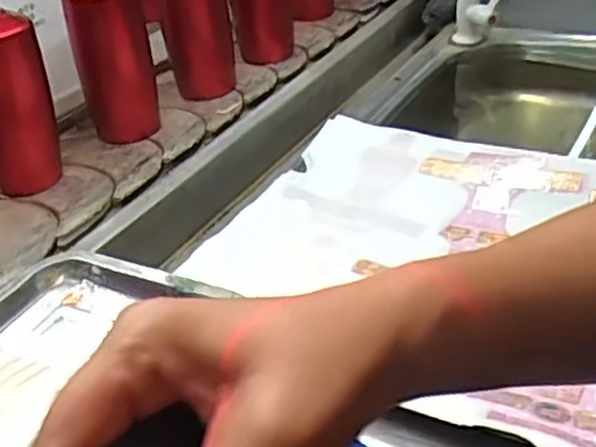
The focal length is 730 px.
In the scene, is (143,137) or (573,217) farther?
(143,137)

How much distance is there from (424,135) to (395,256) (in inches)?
5.94

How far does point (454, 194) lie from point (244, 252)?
0.198m

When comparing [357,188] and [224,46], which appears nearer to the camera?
[357,188]

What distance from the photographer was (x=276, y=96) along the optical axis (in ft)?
2.903

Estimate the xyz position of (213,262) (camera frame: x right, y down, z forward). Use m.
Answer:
(-0.070, 0.032, 0.607)

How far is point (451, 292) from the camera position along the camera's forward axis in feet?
0.844

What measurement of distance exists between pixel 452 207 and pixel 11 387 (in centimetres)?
39.6

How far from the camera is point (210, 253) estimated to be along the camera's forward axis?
614 millimetres

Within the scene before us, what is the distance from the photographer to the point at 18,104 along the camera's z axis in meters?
0.704

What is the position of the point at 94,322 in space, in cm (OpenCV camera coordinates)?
(-14.3, 6.9, 51.1)

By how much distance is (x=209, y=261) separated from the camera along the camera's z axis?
23.91 inches

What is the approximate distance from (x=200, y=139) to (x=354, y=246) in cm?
25.4

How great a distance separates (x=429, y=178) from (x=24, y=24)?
0.412m

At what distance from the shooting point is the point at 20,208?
2.335ft

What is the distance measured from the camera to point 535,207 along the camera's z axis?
63.3cm

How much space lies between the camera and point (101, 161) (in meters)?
0.782

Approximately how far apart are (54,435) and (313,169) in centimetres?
54.8

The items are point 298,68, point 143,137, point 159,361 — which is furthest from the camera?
point 298,68

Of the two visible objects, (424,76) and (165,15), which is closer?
(165,15)

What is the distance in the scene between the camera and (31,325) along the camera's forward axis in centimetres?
52.0

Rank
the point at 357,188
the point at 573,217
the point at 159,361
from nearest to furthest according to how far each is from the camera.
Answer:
the point at 159,361, the point at 573,217, the point at 357,188

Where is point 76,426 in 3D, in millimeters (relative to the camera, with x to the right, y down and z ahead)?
(-59, 54, 197)
